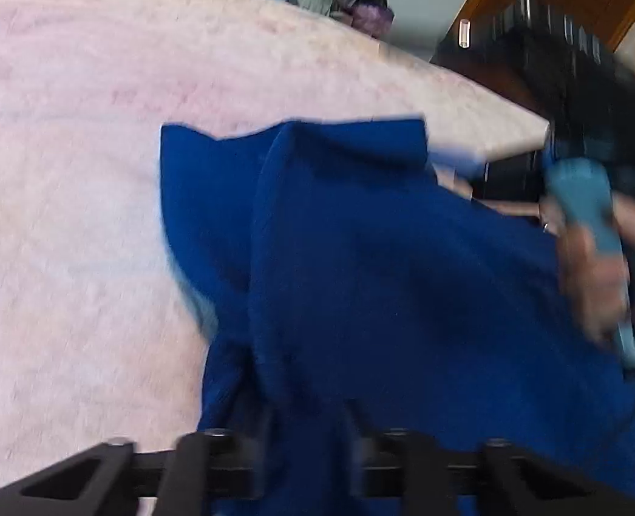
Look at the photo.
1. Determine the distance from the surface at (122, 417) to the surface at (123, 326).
Estimated: 42 mm.
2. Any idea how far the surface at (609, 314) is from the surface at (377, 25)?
Approximately 2026 mm.
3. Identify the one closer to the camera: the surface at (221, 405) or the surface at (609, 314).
Looks like the surface at (221, 405).
